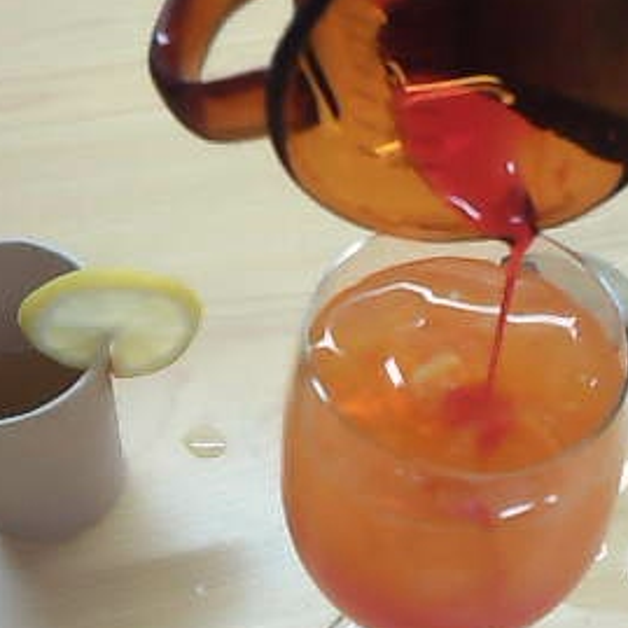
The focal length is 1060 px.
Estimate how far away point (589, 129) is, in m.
0.159
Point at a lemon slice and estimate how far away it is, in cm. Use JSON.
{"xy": [110, 316], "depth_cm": 32.5}
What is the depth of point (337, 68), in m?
0.153
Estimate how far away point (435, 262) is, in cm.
22.8
